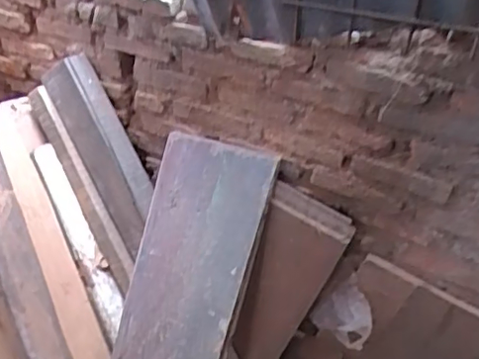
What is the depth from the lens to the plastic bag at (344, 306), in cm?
144.0
